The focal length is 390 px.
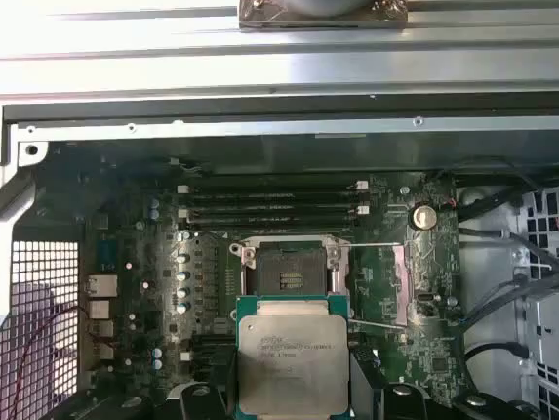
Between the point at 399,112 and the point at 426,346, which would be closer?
the point at 399,112

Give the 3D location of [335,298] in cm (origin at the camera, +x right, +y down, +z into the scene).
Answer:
(2.3, 3.7, 16.3)

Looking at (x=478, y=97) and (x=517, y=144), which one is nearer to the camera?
(x=478, y=97)

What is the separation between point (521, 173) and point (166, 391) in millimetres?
342

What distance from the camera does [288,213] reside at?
33.3 centimetres

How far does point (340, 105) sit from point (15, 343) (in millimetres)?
226

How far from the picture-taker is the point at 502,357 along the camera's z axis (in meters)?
0.34

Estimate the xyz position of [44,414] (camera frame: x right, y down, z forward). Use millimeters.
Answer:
(-152, 132, 243)

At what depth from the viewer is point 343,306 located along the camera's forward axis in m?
0.16

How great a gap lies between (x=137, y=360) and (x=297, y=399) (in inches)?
8.62

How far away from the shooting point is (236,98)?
0.19m

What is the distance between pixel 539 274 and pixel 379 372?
268 millimetres

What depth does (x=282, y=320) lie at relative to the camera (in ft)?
0.51

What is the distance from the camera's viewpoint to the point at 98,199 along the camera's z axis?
277 mm

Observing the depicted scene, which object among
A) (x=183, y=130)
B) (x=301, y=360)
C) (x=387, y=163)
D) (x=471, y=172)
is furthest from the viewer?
(x=471, y=172)

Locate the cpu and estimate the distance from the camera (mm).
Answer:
(292, 360), 151 mm

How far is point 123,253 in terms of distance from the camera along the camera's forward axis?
1.082 ft

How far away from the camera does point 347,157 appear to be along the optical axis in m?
0.30
